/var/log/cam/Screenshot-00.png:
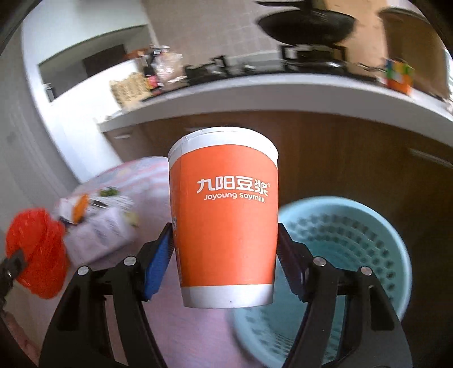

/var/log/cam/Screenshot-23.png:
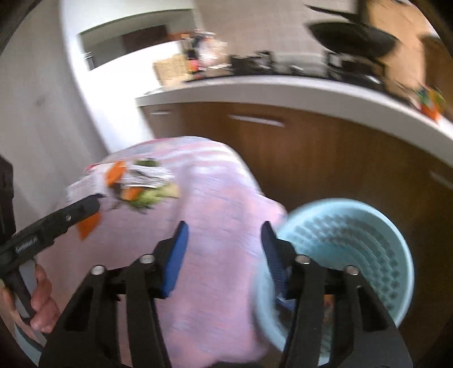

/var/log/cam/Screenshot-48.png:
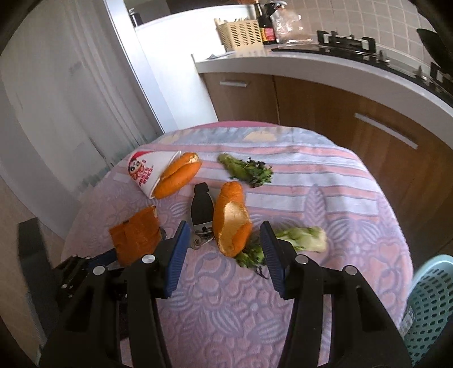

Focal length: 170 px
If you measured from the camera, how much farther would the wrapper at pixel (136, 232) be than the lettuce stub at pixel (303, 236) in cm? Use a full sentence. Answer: The distance from the camera to the wrapper at pixel (136, 232) minus the distance to the lettuce stub at pixel (303, 236) comes out to 6.1 centimetres.
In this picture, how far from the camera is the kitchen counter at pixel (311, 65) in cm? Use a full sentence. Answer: The camera is separated from the kitchen counter at pixel (311, 65) by 25.2 centimetres.
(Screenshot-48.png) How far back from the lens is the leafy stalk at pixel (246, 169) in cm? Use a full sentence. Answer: In camera coordinates, the leafy stalk at pixel (246, 169) has a depth of 21.9 centimetres.
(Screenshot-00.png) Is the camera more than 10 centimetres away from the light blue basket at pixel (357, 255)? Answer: Yes
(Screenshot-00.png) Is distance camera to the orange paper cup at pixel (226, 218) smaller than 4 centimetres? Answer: No
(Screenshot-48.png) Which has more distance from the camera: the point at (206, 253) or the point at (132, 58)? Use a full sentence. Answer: Of the point at (132, 58) and the point at (206, 253), the one sitting further away is the point at (132, 58).
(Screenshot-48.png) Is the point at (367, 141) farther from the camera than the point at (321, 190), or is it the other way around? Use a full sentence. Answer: Between the point at (367, 141) and the point at (321, 190), the object deeper in the scene is the point at (367, 141).
